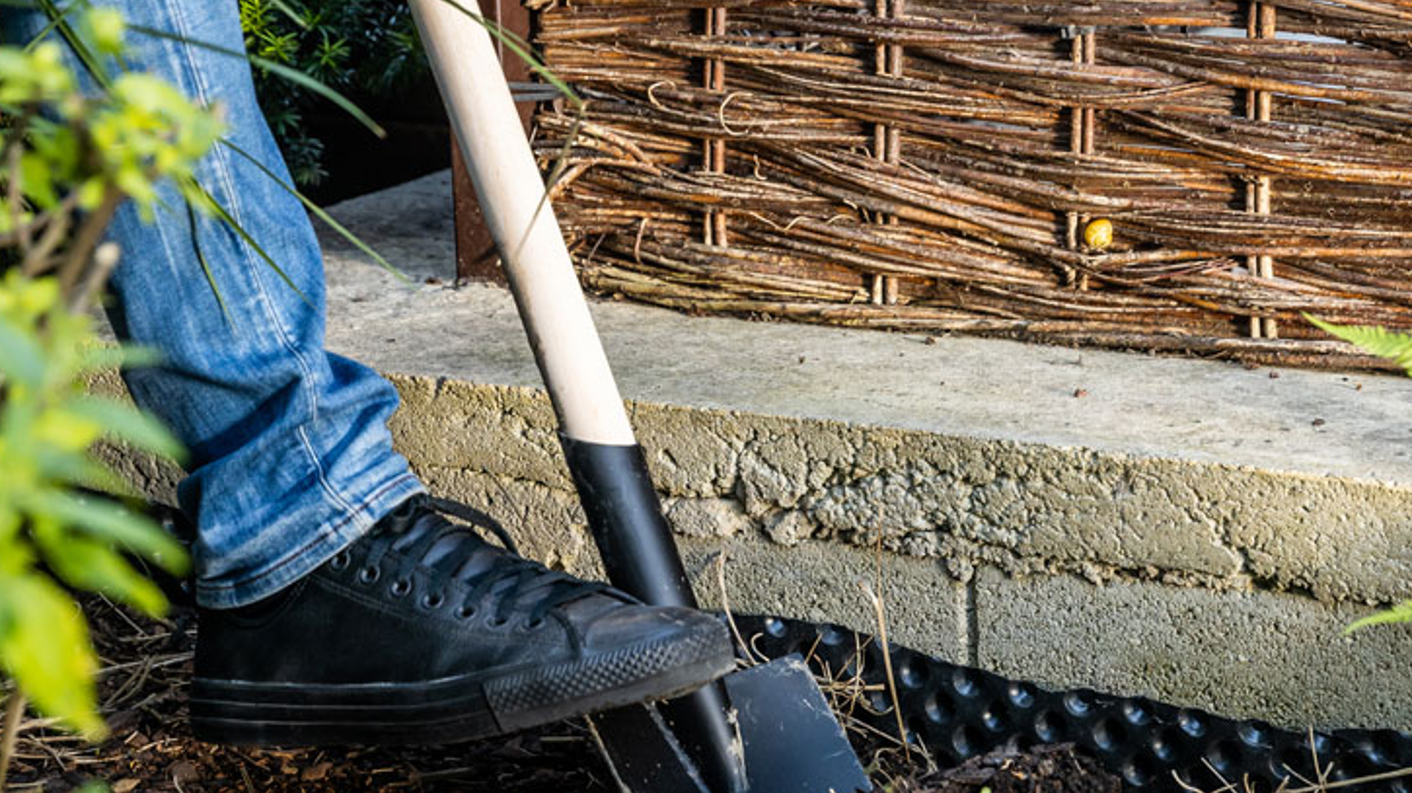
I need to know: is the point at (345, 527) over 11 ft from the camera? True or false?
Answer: false
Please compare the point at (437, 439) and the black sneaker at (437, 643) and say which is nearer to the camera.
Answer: the black sneaker at (437, 643)
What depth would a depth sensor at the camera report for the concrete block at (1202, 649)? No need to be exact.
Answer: 5 ft
